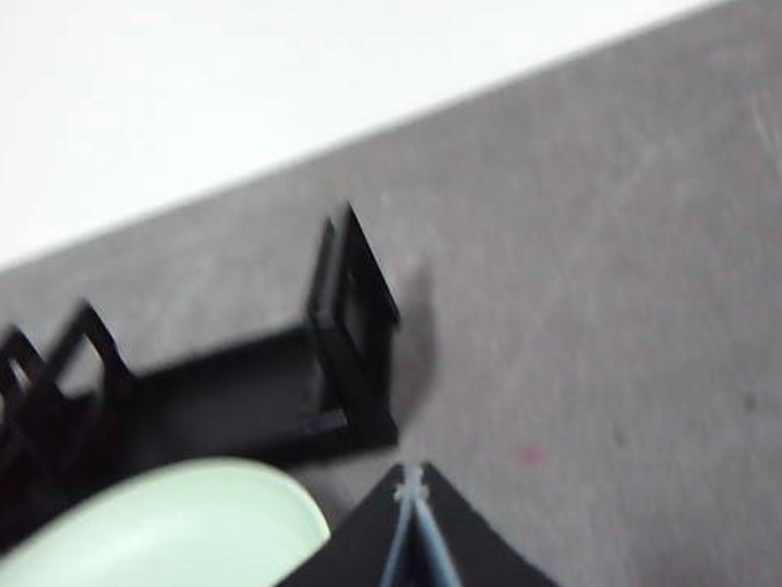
From the camera's view, compared with the rack @ x=353, y=336, is the green plate @ x=143, y=563 right or left?

left

With respect to the image's vertical axis, is the green plate @ x=143, y=563 displaced down or up from the rack @ x=353, y=336?

down

Would the gripper fingertips overshoot the rack @ x=353, y=336 given a forward move of 9 cm? Reply YES or NO.

NO.

